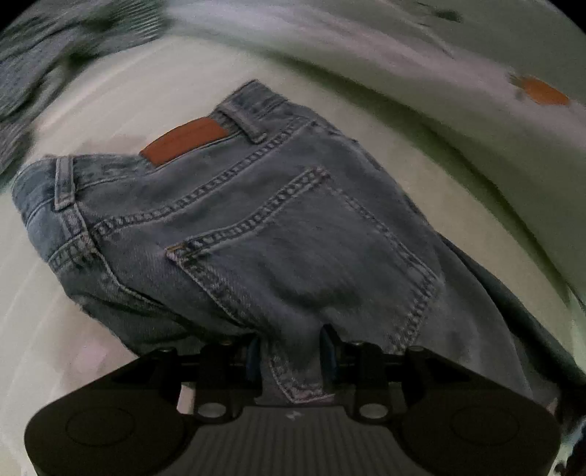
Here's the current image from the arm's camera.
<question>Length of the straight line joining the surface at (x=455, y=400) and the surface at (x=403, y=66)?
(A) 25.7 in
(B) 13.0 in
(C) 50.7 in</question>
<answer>B</answer>
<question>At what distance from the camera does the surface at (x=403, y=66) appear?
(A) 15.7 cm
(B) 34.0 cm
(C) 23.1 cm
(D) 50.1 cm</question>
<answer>C</answer>
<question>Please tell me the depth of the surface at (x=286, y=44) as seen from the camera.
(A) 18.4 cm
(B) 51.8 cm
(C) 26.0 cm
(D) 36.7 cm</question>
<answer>C</answer>
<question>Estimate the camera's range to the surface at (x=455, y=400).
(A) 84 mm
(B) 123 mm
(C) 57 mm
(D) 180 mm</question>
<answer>C</answer>
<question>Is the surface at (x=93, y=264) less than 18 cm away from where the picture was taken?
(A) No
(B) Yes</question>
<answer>B</answer>
